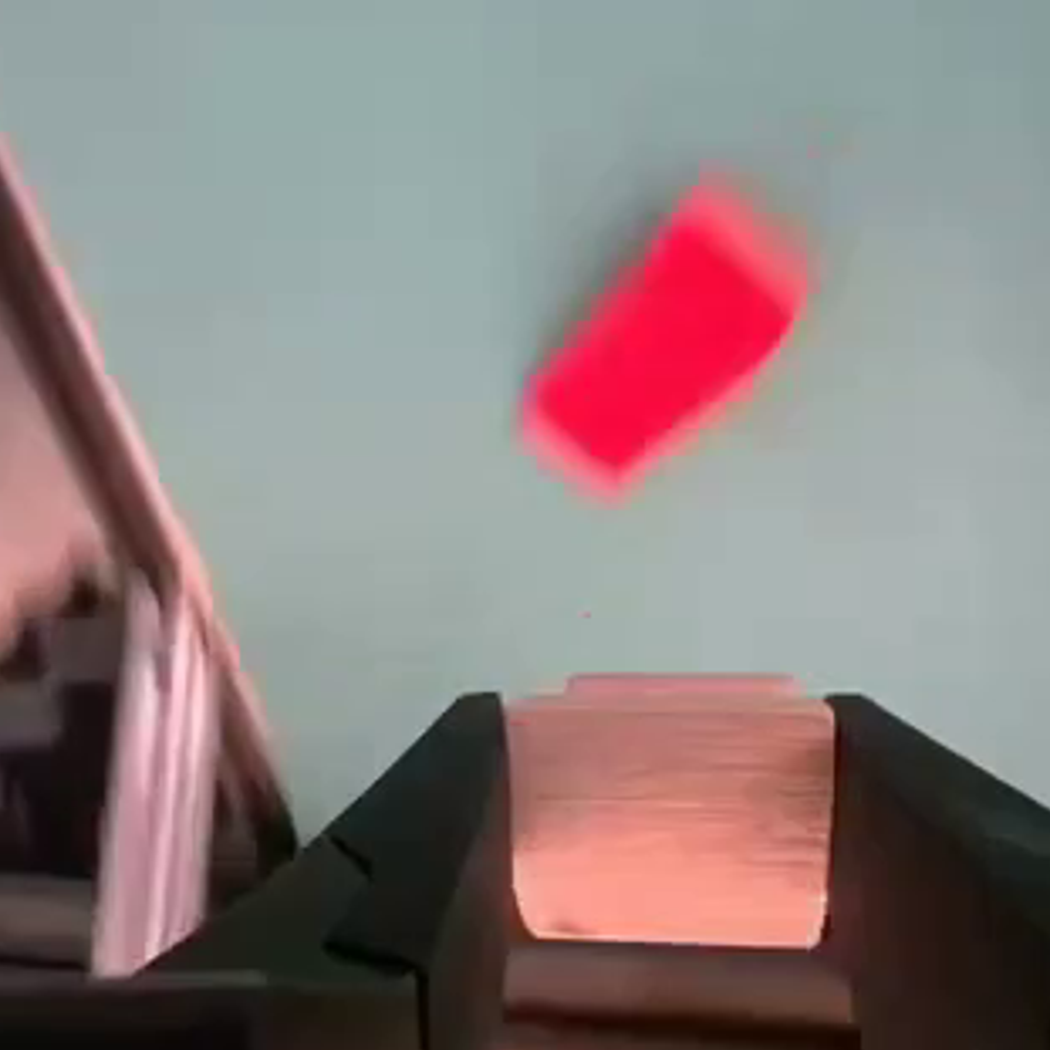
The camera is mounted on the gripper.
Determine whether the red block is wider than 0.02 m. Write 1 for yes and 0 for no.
1
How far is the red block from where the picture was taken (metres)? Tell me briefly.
Estimated at 0.220 m.
